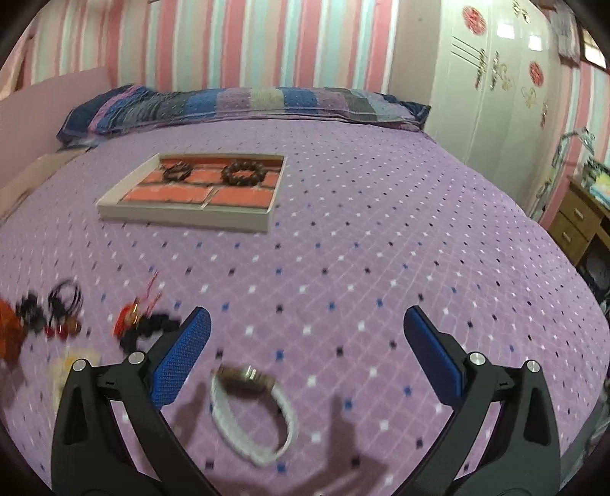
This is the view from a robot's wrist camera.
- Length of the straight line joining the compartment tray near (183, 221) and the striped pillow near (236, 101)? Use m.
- Approx. 0.916m
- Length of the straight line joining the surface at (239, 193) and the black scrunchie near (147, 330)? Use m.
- Approx. 0.294m
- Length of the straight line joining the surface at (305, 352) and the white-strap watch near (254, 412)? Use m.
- Approx. 0.070m
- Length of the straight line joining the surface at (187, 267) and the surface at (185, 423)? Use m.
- Approx. 0.178m
